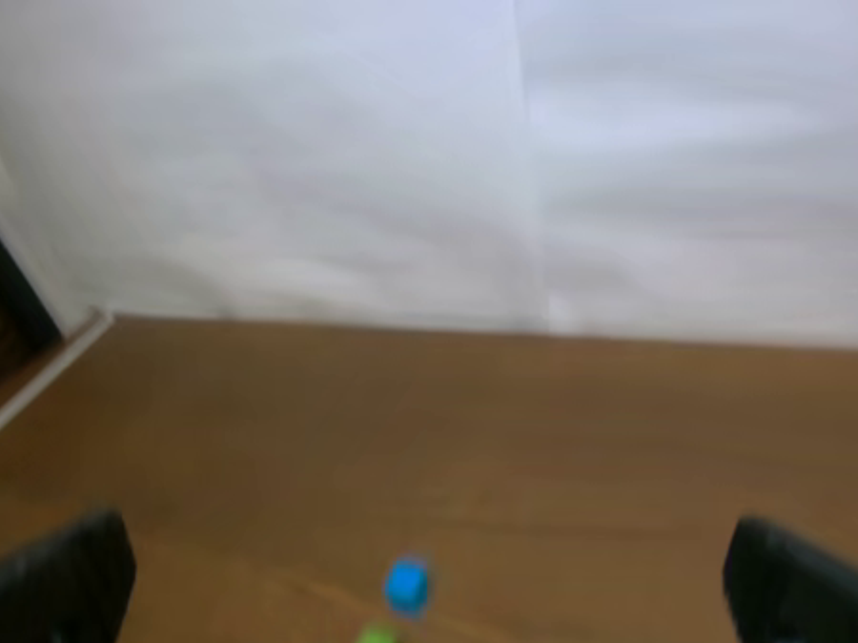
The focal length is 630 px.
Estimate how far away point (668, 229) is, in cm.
63.3
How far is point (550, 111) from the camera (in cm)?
60.4
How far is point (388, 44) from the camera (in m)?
0.62
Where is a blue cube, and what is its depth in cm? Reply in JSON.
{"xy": [405, 586], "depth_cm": 50.0}
